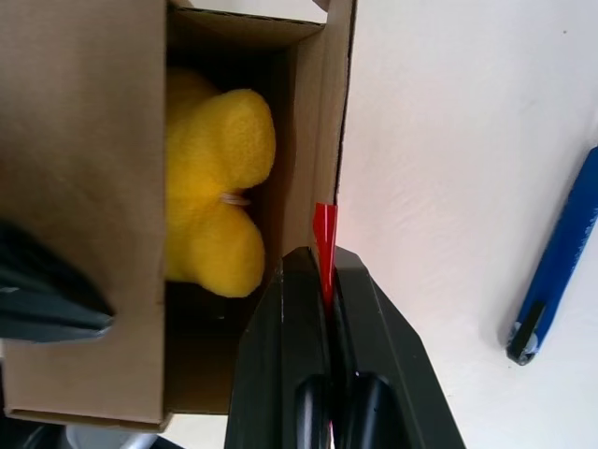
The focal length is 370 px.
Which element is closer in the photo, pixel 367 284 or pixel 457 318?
pixel 367 284

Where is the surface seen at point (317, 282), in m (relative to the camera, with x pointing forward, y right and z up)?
(0.072, 0.005, -0.012)

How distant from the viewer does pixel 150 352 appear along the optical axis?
10.4cm

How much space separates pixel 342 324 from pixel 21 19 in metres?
0.10

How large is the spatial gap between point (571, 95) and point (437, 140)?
0.242ft

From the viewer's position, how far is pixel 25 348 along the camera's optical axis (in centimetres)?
10.3

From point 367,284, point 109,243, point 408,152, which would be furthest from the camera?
point 408,152

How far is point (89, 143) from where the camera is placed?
96 mm

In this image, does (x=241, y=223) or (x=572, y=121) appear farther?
(x=572, y=121)

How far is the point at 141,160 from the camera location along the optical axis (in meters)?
0.10

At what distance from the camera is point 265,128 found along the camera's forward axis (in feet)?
0.38

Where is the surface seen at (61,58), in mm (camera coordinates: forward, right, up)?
(89, -56, 40)

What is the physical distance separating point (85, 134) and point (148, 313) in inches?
2.02

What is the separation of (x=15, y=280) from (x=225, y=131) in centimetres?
6.7

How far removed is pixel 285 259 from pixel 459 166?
15.7 cm

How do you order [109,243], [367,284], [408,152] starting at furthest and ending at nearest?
[408,152] → [109,243] → [367,284]

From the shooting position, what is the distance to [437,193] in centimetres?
20.0

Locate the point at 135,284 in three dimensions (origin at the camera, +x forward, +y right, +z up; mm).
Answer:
(104, -44, -17)

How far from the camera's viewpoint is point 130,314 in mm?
104

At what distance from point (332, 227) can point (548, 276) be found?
0.617 feet

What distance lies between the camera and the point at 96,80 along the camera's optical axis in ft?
0.30

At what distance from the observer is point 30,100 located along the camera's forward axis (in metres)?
0.09

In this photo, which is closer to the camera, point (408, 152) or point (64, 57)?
point (64, 57)
